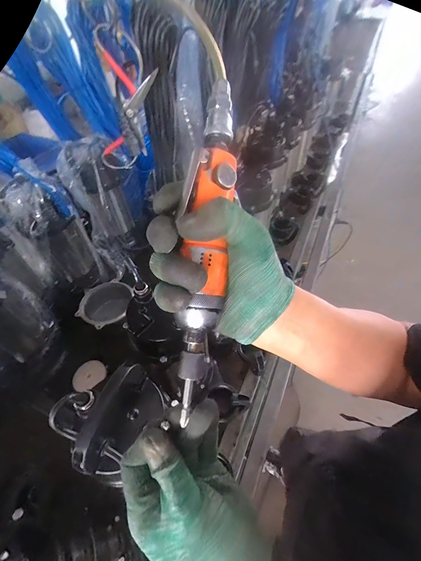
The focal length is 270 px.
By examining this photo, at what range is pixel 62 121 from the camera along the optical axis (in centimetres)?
72.6

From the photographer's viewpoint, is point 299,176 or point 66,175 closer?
point 66,175

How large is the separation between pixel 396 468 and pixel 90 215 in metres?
0.886

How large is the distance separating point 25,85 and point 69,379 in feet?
2.410

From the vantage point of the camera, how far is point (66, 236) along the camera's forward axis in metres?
0.763

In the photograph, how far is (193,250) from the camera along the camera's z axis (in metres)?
0.200

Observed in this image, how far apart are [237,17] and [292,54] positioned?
3.498 ft

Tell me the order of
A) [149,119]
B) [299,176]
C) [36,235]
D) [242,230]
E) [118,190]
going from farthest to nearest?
[299,176] > [118,190] > [36,235] > [149,119] > [242,230]

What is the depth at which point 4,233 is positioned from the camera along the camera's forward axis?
24.56 inches

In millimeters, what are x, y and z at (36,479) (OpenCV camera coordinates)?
(-391, 446, 602)

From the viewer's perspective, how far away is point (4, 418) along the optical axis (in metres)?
0.612

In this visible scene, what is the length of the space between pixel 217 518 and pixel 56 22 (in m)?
0.968

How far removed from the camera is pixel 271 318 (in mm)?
224

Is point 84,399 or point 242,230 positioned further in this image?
point 84,399

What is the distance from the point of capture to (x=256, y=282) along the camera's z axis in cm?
20.2

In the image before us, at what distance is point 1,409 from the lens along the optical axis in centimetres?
61.4

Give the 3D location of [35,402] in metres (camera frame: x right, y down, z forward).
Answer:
(-0.428, 0.299, 0.657)

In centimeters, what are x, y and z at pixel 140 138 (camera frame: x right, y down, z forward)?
(-13.2, -27.0, 50.9)

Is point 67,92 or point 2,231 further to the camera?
point 67,92

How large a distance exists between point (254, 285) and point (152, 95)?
1.585 feet

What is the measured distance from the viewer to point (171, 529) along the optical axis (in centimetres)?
19.5

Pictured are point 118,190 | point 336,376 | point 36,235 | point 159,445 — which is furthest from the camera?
point 118,190

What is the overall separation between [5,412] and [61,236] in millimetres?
445
